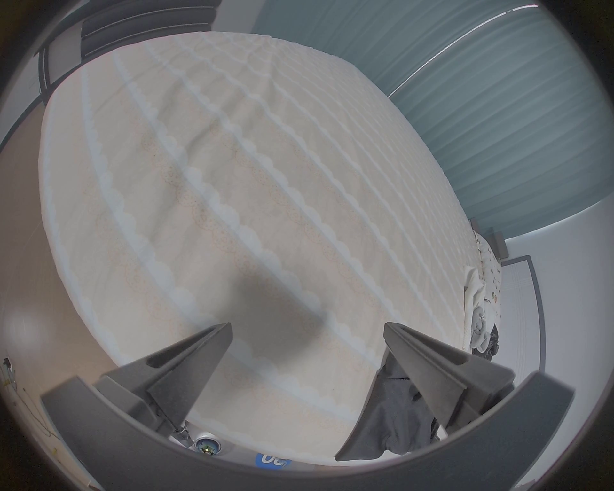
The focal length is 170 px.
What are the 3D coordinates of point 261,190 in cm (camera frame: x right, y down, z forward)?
(-4.8, -5.9, 16.8)

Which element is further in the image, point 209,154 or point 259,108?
point 259,108

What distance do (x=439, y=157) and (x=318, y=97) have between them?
1.383 meters

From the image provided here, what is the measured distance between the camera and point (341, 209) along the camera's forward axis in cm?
22.0

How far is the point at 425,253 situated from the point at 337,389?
0.332 m

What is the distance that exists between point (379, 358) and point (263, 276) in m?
0.191

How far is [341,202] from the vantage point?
0.224 meters

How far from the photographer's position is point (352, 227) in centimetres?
22.2

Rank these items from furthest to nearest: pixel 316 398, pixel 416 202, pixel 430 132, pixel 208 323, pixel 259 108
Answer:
pixel 430 132, pixel 416 202, pixel 259 108, pixel 316 398, pixel 208 323

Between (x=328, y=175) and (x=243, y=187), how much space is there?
12.6 centimetres

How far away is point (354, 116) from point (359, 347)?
19.27 inches

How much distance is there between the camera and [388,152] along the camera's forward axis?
14.89 inches

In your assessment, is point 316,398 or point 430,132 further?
point 430,132

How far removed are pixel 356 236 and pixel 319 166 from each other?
11.2cm

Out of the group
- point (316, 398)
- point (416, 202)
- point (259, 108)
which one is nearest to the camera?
point (316, 398)

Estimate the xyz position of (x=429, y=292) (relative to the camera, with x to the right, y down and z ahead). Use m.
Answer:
(0.266, 0.102, 0.301)

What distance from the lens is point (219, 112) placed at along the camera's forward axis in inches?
6.43

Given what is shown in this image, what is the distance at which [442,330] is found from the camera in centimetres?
30.4

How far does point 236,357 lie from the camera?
0.114 metres

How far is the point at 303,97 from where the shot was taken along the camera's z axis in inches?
10.38

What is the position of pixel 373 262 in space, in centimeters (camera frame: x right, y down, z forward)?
(9.5, 2.5, 22.6)

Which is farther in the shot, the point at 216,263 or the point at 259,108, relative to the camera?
the point at 259,108

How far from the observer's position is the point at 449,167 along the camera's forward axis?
104.3 cm
